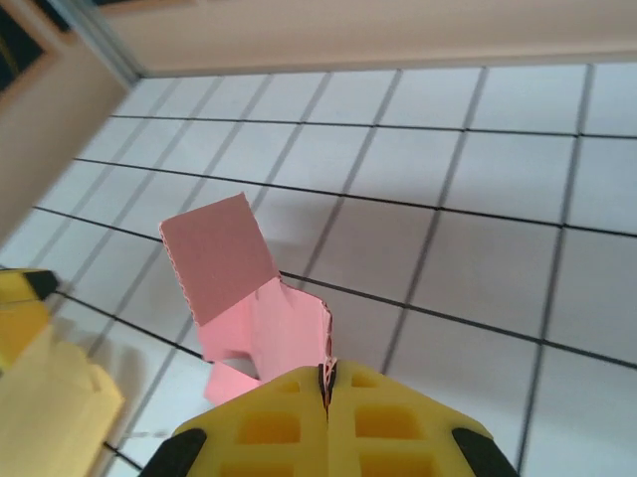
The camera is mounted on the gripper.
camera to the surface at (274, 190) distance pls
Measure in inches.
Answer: 17.7 in, roughly.
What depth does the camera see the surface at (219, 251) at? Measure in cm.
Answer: 14.7 cm.
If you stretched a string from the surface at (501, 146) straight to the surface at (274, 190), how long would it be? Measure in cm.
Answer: About 23.9 cm.
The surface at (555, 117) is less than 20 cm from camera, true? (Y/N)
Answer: N
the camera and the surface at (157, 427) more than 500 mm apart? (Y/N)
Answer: N
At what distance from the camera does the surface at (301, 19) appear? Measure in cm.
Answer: Looks like 52.7 cm.
